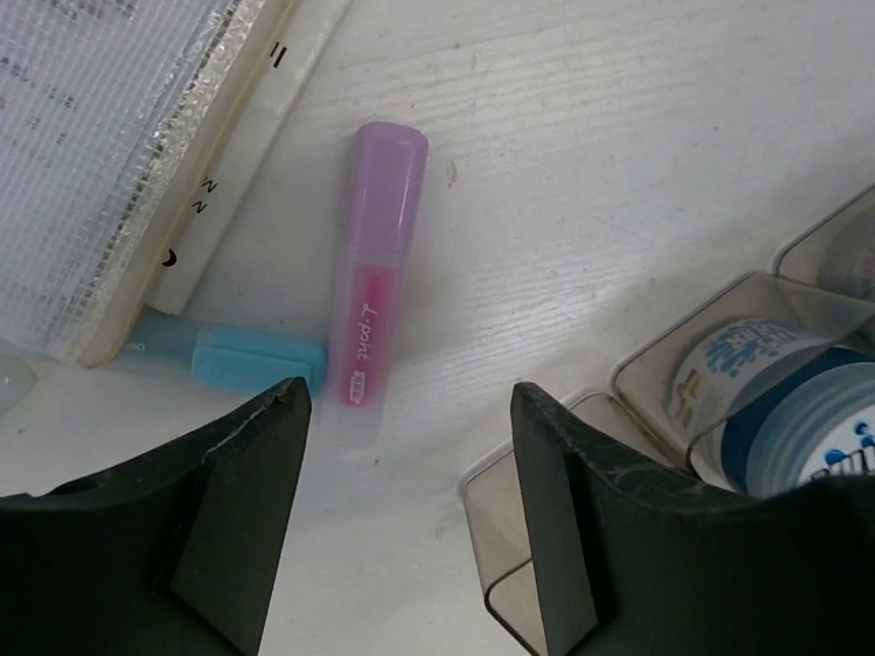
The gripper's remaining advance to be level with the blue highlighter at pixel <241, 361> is 3.1 centimeters.
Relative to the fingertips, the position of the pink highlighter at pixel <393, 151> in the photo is higher.
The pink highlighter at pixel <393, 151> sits 7.9 centimeters from the gripper's fingertips.
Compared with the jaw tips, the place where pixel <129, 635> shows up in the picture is lower.
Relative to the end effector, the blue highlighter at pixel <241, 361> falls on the left.
